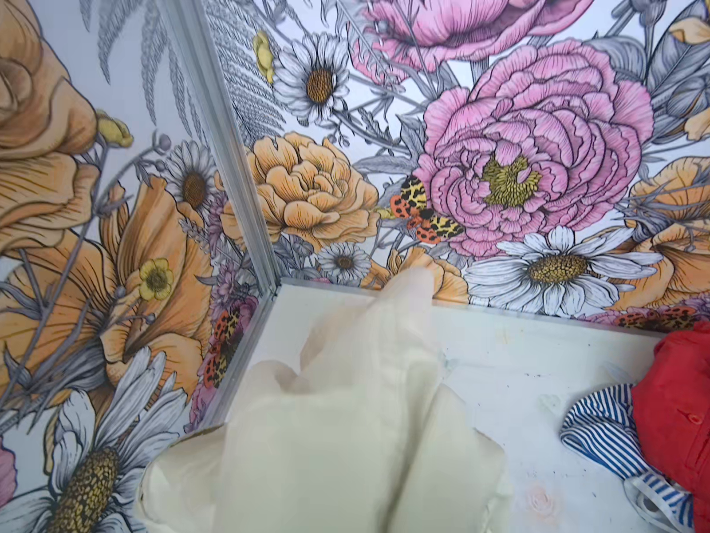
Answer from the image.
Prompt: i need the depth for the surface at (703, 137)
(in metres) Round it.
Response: 0.38

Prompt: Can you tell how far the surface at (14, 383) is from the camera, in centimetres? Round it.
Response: 30

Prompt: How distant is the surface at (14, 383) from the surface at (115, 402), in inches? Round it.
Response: 5

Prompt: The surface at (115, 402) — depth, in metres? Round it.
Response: 0.41

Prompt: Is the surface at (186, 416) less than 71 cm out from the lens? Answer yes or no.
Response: Yes

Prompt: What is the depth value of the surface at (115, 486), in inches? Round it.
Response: 17

